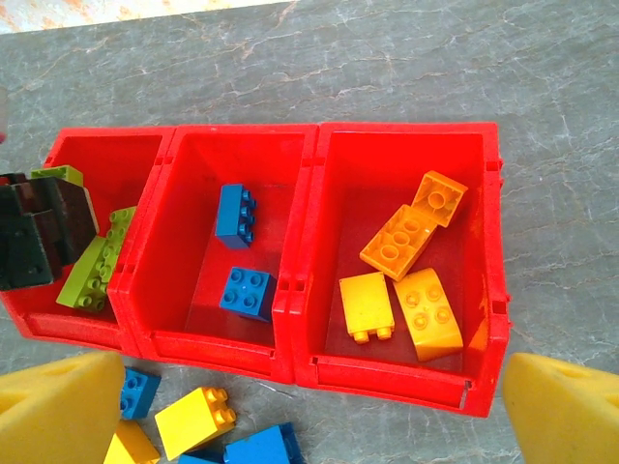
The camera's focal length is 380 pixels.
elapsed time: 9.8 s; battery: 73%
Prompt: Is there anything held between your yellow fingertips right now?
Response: No, nothing is held between my fingertips.

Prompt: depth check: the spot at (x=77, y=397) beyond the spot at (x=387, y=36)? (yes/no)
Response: no

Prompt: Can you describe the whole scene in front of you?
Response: Three red bins stand side by side on a grey, veined surface, holding toy building bricks. The left bin has green bricks, the middle one has blue bricks, and the right one has yellow and orange bricks. More blue and yellow bricks lie loose in front of the bins.

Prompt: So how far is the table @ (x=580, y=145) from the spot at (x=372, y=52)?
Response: ~22 cm

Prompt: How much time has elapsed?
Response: 9.8 seconds have elapsed.

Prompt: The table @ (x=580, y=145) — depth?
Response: Maybe 31 cm.

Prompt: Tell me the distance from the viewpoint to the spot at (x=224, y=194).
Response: The spot at (x=224, y=194) sits about 33 cm away.

